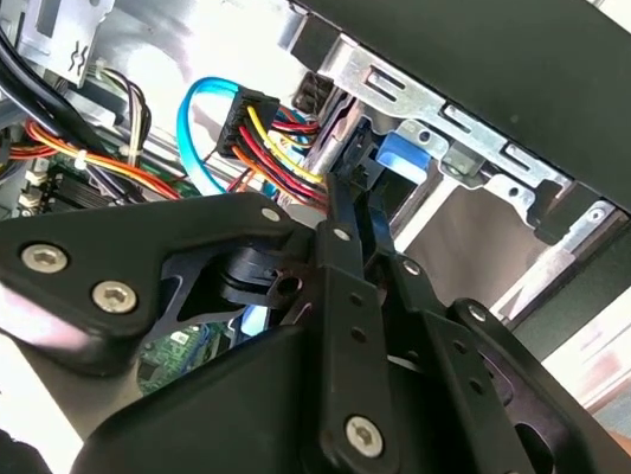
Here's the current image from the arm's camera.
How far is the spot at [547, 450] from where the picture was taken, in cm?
About 9.6 centimetres
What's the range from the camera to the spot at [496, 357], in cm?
About 10.8 centimetres
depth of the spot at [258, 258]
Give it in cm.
About 10.8 centimetres
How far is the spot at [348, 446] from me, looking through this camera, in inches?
About 2.4 inches
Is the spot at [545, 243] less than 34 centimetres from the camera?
Yep
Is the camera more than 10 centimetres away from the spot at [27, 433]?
Nope
